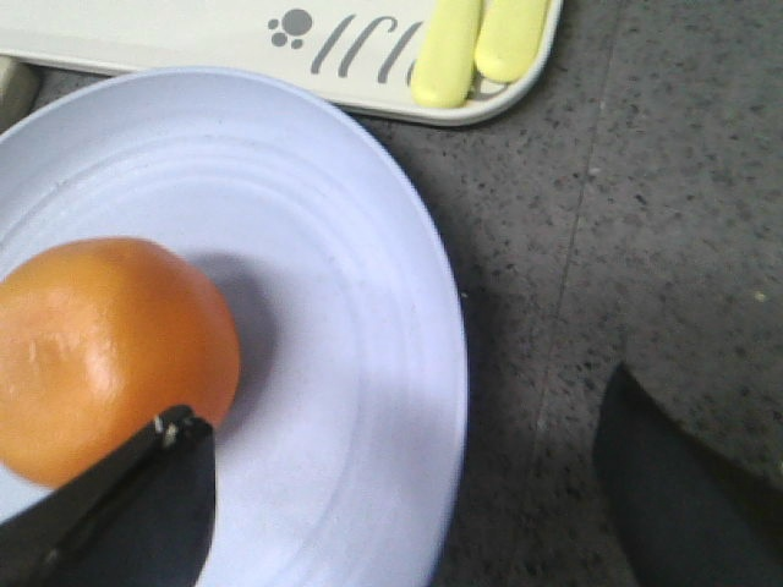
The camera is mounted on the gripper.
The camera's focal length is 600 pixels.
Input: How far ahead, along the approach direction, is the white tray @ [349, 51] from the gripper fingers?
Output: It's 16 centimetres.
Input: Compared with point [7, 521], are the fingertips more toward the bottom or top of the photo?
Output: The fingertips are closer to the top edge than point [7, 521].
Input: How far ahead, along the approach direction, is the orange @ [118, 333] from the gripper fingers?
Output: It's 5 centimetres.
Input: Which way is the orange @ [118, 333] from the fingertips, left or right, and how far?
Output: It's 7 centimetres to the left.
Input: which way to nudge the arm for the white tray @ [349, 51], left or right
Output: That's left.
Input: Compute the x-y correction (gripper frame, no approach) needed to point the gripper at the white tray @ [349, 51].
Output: It's 2 centimetres to the left and 7 centimetres up in the gripper's frame.
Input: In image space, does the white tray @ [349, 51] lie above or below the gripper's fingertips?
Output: In the picture, the white tray @ [349, 51] is above the gripper's fingertips.
